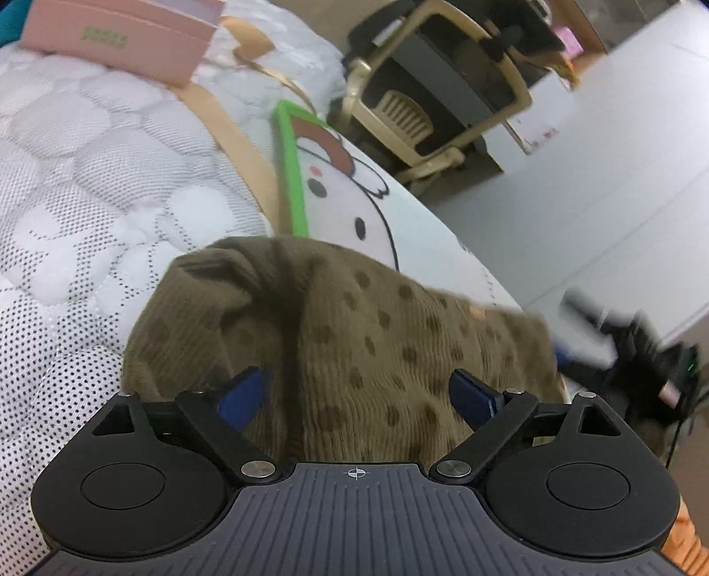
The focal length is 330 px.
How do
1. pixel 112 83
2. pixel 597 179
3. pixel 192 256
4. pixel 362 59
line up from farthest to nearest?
1. pixel 597 179
2. pixel 362 59
3. pixel 112 83
4. pixel 192 256

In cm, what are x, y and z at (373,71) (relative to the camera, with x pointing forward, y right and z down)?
(88.1, 5.9, -70.4)

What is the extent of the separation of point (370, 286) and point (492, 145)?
1.566 metres

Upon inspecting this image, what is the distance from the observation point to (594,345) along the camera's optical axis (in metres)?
0.796

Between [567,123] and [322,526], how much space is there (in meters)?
1.837

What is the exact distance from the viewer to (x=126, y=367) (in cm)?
9.3

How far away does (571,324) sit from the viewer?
0.891m

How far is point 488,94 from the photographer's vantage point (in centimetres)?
85.2

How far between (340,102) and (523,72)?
1.266 metres

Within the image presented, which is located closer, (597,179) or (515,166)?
(597,179)

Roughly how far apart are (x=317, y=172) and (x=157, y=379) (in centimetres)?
21.8

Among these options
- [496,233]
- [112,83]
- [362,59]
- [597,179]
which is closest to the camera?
[112,83]

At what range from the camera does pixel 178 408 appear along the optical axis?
0.078 meters

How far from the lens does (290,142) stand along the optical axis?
10.53 inches

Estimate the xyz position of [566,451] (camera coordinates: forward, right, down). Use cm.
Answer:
(5.8, 4.8, 3.6)

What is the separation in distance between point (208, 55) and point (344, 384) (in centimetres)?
40.7

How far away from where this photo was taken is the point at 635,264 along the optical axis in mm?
764

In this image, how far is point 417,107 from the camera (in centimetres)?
94.4

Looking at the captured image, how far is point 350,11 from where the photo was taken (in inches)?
35.85

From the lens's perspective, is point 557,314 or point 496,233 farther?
point 496,233

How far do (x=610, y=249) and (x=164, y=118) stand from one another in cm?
120.5

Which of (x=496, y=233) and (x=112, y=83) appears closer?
(x=112, y=83)

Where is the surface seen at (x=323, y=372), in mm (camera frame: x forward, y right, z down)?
(130, -13, 31)
